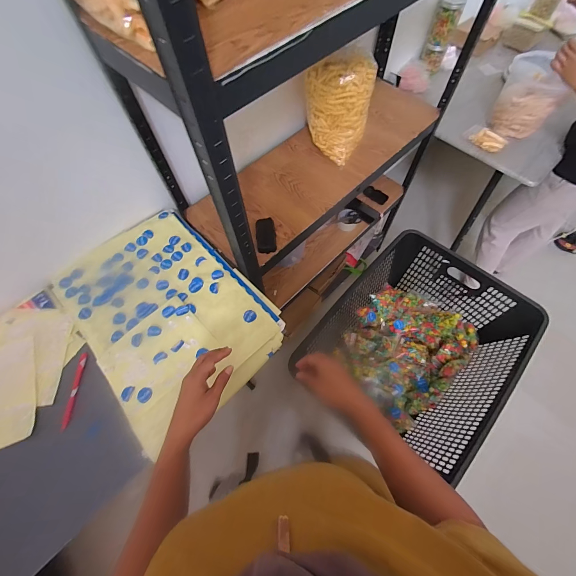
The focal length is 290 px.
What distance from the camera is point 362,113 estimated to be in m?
0.80

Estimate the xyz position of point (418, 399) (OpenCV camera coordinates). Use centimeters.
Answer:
(39.1, 33.3, 86.4)

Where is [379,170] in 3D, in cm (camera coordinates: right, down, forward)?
(28.5, -36.8, 89.9)

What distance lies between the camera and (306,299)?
55.62 inches

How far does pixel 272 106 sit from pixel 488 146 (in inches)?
30.00

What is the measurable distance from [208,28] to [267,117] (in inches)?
21.65

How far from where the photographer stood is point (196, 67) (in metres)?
0.32

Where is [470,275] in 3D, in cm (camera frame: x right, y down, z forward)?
(51.8, -3.5, 81.8)

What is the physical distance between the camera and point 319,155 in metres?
0.91

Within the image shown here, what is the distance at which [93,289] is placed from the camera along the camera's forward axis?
0.68 metres

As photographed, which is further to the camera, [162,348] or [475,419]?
[475,419]

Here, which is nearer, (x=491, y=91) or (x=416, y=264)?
(x=416, y=264)

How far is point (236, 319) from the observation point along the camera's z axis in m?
0.64

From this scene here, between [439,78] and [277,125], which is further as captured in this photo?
[439,78]

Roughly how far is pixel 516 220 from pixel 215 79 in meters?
1.34

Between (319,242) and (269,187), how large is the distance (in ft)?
1.27

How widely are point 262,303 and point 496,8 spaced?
175.5 centimetres

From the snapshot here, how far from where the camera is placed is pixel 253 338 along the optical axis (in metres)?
0.62

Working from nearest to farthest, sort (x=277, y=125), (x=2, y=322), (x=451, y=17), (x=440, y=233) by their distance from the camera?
(x=2, y=322)
(x=277, y=125)
(x=451, y=17)
(x=440, y=233)

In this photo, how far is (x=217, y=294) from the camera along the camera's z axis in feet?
2.21

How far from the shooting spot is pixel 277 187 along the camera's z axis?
2.854 ft

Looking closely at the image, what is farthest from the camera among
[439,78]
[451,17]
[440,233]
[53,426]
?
[440,233]

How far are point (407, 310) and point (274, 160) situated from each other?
2.133 ft
